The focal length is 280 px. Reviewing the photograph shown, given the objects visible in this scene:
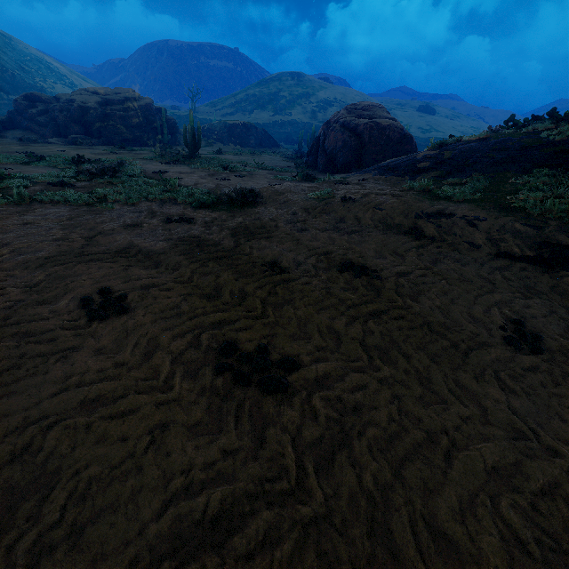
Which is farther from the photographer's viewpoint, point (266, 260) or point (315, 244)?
point (315, 244)

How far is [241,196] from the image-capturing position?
340 inches

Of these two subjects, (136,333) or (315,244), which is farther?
(315,244)

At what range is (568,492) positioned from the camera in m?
1.95

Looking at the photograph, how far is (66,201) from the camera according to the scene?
25.6 ft

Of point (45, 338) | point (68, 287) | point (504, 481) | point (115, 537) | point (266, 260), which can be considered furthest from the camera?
point (266, 260)

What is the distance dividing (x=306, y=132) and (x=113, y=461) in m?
69.1

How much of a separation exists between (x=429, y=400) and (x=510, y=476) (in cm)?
70

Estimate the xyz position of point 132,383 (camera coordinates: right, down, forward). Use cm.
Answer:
(-133, 87, 249)

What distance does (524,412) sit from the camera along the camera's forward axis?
2.54m

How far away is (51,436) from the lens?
202 centimetres

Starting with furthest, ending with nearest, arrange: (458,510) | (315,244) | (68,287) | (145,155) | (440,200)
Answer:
(145,155) > (440,200) > (315,244) > (68,287) > (458,510)

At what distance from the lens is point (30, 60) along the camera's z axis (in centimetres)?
6075

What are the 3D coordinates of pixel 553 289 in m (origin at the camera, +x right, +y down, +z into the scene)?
(4.38, 0.08, 4.63)

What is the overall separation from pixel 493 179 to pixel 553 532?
947 centimetres

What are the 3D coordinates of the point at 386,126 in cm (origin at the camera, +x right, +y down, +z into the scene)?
(585, -907, 1634)

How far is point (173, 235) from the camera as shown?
5.97 meters

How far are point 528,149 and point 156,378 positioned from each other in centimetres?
1200

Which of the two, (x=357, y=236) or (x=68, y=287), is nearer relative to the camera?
(x=68, y=287)

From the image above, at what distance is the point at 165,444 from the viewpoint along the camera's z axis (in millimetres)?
2053

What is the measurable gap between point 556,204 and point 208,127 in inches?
1683

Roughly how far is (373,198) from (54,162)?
15653mm

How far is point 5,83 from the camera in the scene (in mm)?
46500
